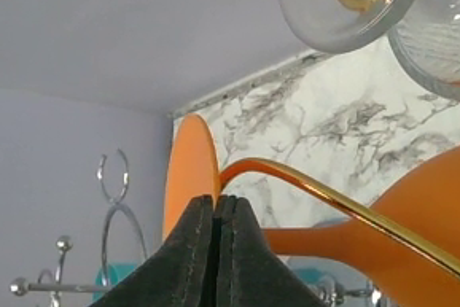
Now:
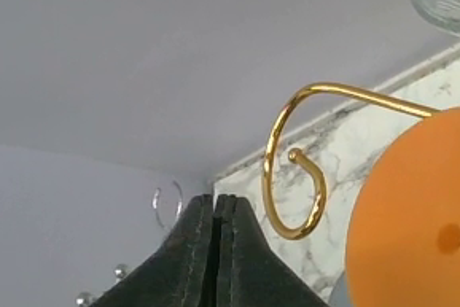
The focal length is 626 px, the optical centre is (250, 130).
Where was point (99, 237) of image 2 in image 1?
[51, 179]
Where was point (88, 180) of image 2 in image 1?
[38, 118]
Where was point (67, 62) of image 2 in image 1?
[3, 3]
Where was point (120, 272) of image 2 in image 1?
[74, 214]
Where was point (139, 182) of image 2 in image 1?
[94, 118]
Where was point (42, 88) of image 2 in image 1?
out of view
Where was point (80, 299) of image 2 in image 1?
[32, 244]
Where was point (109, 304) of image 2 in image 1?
on the gripper
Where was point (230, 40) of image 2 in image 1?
out of view
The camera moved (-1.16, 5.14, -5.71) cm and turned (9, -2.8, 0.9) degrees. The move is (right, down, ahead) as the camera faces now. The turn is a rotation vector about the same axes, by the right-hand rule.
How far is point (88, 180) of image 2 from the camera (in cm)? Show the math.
Match in image 1: (38, 118)
Lens distortion: small
Without the rotation = (38, 118) rotated by (-9, 2.8, -0.9) degrees = (70, 219)
Parallax in y = 219 - 180 = 39 px
Pixels from centre = 219 - 130 = 89 px
Depth = (focal length * move down - pixels from centre * move ahead) / parallax = (626 * 5.14 - 89 * (-5.71)) / 39 = (3217.64 - (-508.19)) / 39 = 3725.83 / 39 = 95.5 cm
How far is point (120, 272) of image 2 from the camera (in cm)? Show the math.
Match in image 1: (74, 214)
Lens distortion: small
Without the rotation = (74, 214) rotated by (-9, 2.8, -0.9) degrees = (103, 318)
Parallax in y = 318 - 272 = 46 px
Pixels from centre = 318 - 130 = 188 px
Depth = (focal length * move down - pixels from centre * move ahead) / parallax = (626 * 5.14 - 188 * (-5.71)) / 46 = (3217.64 - (-1073.48)) / 46 = 4291.12 / 46 = 93.3 cm
